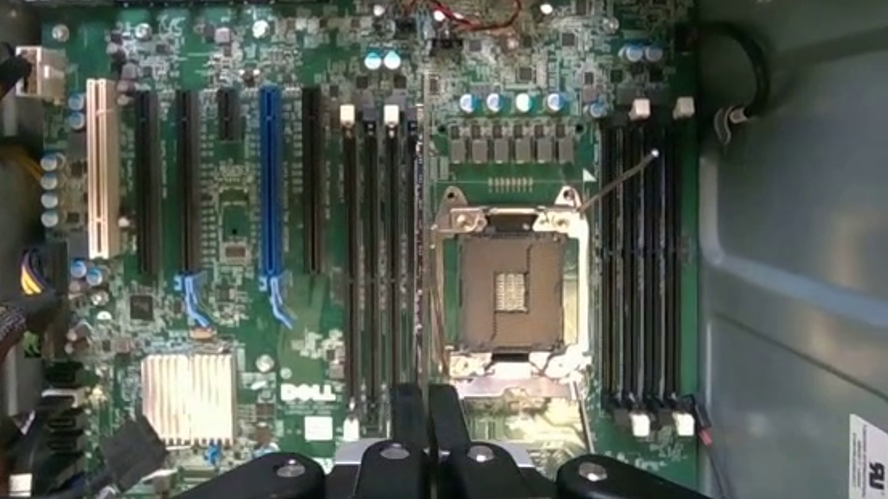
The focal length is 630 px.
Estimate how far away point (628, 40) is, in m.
0.307
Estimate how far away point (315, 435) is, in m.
0.313
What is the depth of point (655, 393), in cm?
30.5
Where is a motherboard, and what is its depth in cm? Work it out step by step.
Position in the image: (315, 206)
Opposite edges: (67, 259), (693, 212)
Size in pixels = √((693 − 67)² + (259 − 212)²) = 628 px
Actual size ≈ 30.9 cm
Distance from the camera = focal length × actual size / size in pixels = 630 × 30.9 / 628 = 31.0 cm
